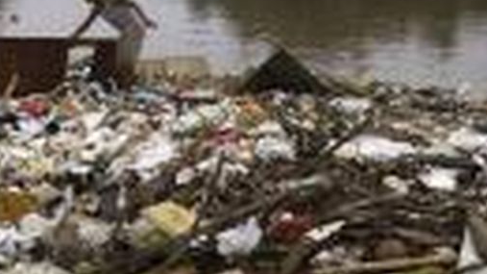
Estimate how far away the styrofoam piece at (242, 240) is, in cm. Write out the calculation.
Opposite edges: (217, 252), (262, 229)
True span ≈ 26.7 cm
Span in the image = √((262 − 217)² + (252 − 229)²) = 51 px
Focal length ≈ 1000 px
Depth = focal length × true span ÷ span in the image = 1000 × 26.7 ÷ 51 = 523.5 cm
